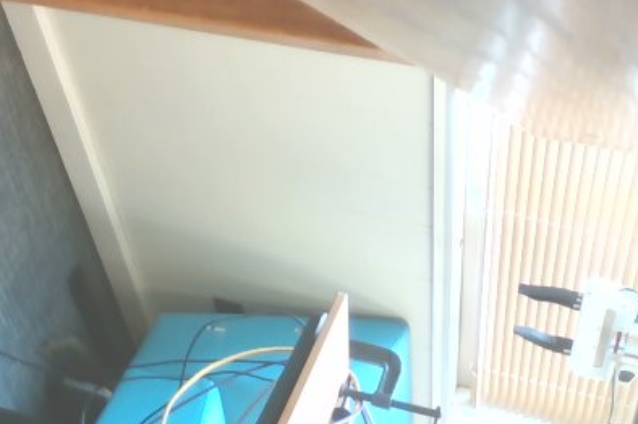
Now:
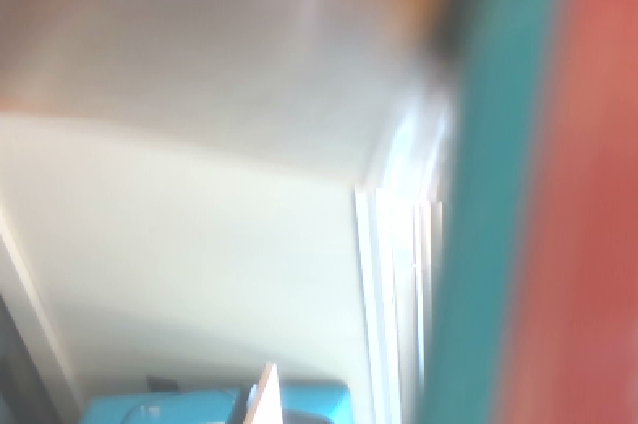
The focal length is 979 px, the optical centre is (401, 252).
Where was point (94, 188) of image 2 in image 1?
[177, 108]
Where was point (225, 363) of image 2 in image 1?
[291, 291]
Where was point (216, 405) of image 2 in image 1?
[282, 330]
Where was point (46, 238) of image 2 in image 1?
[127, 154]
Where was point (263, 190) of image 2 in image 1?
[341, 122]
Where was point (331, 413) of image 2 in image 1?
[392, 347]
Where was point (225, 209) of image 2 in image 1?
[303, 138]
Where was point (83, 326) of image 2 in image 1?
[156, 243]
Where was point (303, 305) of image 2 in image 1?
[371, 239]
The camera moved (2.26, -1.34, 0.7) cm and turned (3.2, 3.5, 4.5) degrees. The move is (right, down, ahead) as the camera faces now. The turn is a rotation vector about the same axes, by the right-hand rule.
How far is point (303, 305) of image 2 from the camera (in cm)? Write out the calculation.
Same point in image 1: (371, 239)
Lens distortion: small
Corrected for the turn = (371, 239) rotated by (-3.2, -3.5, -4.5) degrees = (312, 298)
Disparity in x = 312 − 303 = 9 px, too small to triangulate
Estimated depth ≈ 239.9 cm
